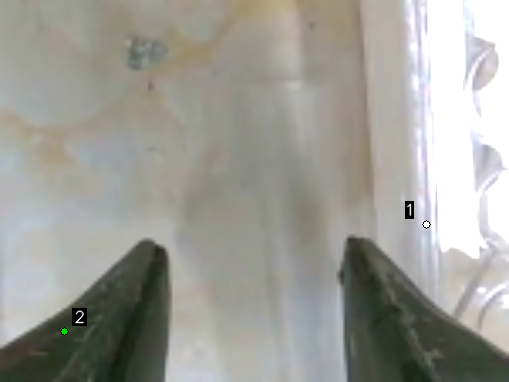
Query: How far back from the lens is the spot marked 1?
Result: I'd say 15.9 cm.
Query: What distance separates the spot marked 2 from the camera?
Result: It's about 10.2 cm away.
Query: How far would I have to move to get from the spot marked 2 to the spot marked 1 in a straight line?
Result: 8.1 cm or so.
